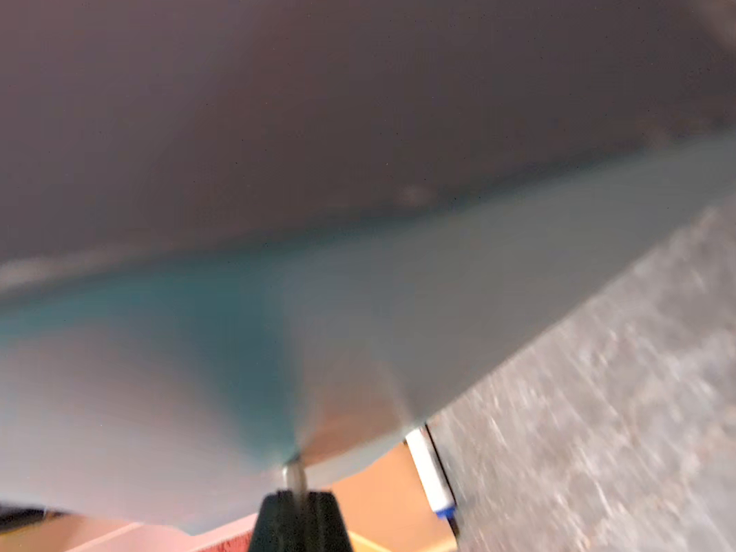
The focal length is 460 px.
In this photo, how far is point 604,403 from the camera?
0.580 ft

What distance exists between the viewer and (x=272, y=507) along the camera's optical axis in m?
0.088

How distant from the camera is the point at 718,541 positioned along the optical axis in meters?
0.151

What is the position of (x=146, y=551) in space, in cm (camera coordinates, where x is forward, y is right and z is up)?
(34.5, -17.4, -20.1)

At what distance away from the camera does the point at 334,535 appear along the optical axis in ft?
0.270

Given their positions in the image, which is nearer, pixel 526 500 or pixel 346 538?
pixel 346 538

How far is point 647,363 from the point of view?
156mm

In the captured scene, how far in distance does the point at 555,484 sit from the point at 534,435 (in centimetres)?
1.9

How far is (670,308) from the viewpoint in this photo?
14.4cm

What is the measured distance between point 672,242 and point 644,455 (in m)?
0.069

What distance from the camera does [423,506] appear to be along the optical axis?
0.325 m

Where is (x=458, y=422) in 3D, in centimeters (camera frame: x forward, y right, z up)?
(28.5, 5.0, -7.9)

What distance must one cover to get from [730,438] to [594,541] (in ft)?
0.275

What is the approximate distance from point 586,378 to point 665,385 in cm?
3.1

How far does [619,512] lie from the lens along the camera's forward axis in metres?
0.184

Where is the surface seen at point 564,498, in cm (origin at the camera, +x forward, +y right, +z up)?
(21.2, 7.9, -8.6)

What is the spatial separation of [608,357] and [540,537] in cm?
11.1

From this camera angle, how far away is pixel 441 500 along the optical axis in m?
0.313

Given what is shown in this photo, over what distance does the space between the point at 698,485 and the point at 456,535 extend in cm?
21.1
